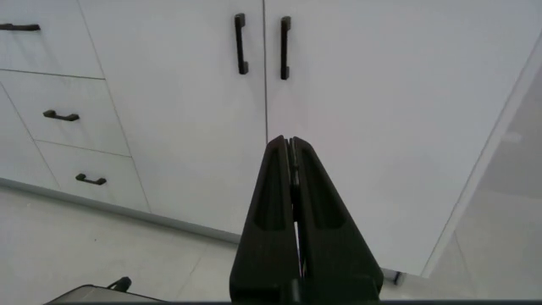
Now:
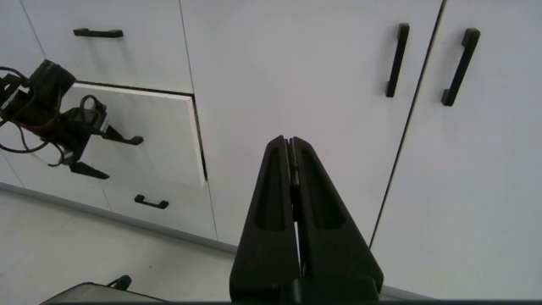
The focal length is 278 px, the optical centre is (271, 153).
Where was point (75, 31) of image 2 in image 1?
[2, 26]
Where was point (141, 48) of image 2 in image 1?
[56, 40]
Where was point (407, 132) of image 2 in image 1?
[267, 106]
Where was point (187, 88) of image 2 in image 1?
[98, 73]
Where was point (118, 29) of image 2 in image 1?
[35, 23]
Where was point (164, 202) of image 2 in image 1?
[102, 179]
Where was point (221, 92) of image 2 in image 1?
[124, 77]
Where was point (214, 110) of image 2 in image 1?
[122, 92]
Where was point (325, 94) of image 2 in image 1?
[200, 75]
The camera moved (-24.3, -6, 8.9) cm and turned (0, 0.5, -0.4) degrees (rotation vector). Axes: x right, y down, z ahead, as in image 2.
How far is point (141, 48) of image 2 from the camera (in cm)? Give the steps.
Same point in image 1: (56, 40)
Lens distortion: small
Without the rotation = (56, 40) rotated by (0, -0.5, 0.4) degrees = (53, 38)
Shift in x = 53 − 141 = -88 px
Pixels from centre = 53 − 271 = -218 px
Depth = (focal length × move right − pixels from centre × move ahead) / shift = (278 × (-24.3) − (-218) × 8.9) / (-88) = (-6755.4 − (-1940.2)) / (-88) = -4815.2 / (-88) = 54.7 cm
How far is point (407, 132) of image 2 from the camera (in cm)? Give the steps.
Same point in image 1: (267, 106)
Lens distortion: small
Without the rotation = (267, 106) rotated by (0, -0.5, 0.4) degrees = (265, 106)
Shift in x = 265 − 407 = -142 px
Pixels from centre = 265 − 271 = -6 px
Depth = (focal length × move right − pixels from centre × move ahead) / shift = (278 × (-24.3) − (-6) × 8.9) / (-142) = (-6755.4 − (-53.4)) / (-142) = -6702 / (-142) = 47.2 cm
